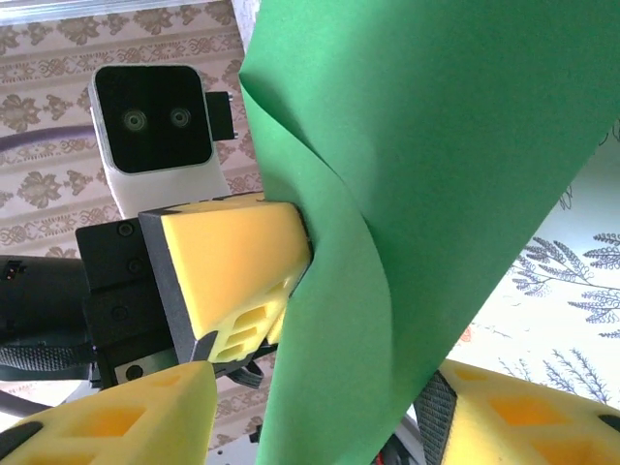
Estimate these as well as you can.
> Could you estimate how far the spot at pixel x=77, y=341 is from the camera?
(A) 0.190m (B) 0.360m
A
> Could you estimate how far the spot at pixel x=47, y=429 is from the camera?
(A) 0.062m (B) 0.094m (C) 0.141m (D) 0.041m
A
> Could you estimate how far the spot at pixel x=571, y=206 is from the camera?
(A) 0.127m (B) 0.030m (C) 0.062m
A
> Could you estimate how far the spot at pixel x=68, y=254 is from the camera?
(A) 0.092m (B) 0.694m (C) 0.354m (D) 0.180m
B
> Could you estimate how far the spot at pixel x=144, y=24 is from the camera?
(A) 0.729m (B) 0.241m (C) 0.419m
A
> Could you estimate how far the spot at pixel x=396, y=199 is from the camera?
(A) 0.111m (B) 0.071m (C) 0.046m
B
